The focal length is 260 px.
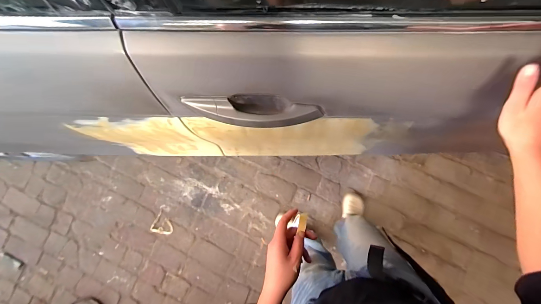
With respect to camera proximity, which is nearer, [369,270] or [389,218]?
[369,270]

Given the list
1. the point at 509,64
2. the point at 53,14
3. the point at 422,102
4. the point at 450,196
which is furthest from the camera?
the point at 450,196

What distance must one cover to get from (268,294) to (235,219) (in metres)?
1.034

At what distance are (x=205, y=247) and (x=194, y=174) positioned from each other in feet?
1.339

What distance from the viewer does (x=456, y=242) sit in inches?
53.12

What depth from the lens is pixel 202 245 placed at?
1436mm

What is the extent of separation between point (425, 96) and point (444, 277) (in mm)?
1293

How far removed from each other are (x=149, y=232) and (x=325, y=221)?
38.38 inches

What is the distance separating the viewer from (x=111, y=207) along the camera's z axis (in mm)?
1462

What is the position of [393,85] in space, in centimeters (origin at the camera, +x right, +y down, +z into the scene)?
(22.1, -11.9, 46.5)

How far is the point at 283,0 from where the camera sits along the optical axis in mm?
691

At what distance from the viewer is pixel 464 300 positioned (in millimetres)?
1287

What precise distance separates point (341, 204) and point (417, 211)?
41.7 cm

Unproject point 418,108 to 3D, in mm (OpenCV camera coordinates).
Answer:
(281, -82, 493)

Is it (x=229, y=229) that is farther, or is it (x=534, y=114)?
(x=229, y=229)

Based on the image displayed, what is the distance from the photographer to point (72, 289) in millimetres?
1454

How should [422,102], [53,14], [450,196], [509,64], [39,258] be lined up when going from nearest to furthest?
1. [53,14]
2. [509,64]
3. [422,102]
4. [450,196]
5. [39,258]

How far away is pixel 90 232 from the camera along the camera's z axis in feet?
4.832

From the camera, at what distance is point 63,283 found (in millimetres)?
1446

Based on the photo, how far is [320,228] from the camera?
4.663 ft

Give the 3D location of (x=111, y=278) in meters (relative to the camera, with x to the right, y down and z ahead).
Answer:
(-0.878, 0.699, 1.429)

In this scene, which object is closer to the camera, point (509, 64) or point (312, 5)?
point (312, 5)

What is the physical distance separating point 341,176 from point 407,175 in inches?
13.91
